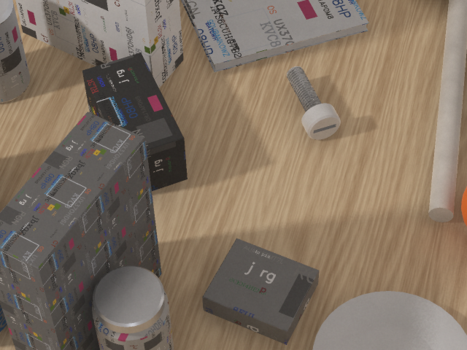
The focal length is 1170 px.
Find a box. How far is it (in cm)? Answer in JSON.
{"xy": [260, 291], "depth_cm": 111.5}
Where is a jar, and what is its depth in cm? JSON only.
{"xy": [131, 310], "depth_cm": 98.9}
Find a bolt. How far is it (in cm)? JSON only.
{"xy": [316, 112], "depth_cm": 123.5}
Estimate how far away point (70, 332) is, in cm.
101.7
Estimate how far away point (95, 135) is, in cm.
99.2
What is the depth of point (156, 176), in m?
1.205
